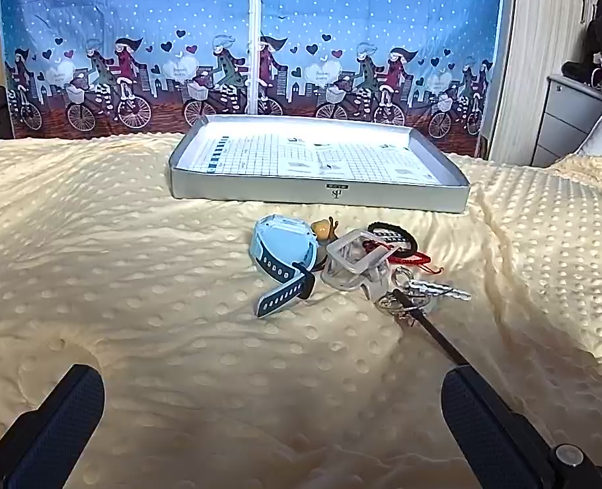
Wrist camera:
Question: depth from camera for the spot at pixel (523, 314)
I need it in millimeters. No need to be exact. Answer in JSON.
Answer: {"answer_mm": 317}

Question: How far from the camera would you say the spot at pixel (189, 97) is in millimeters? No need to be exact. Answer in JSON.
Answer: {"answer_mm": 1033}

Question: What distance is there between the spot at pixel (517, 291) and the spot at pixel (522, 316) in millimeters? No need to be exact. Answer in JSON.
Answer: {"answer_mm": 40}

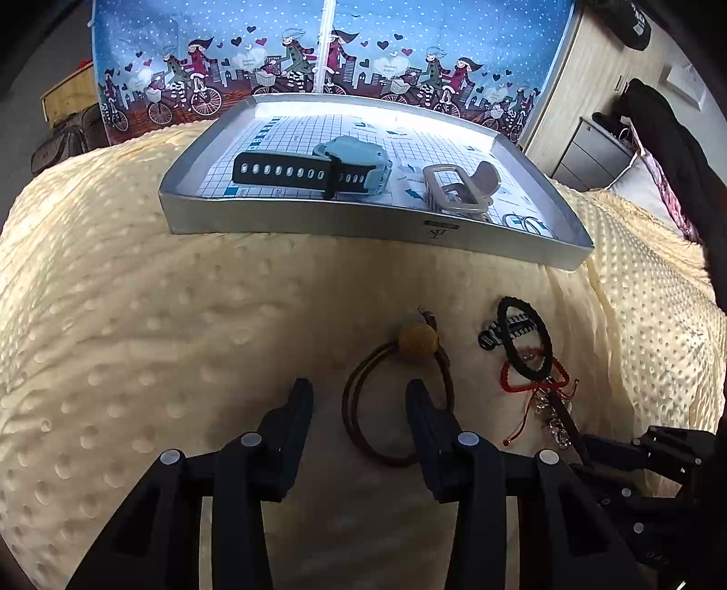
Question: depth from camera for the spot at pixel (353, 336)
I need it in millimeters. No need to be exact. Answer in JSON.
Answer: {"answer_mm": 136}

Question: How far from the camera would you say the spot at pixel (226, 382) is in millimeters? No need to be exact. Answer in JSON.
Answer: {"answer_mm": 107}

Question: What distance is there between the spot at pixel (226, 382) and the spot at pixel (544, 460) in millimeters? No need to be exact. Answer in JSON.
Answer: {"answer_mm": 122}

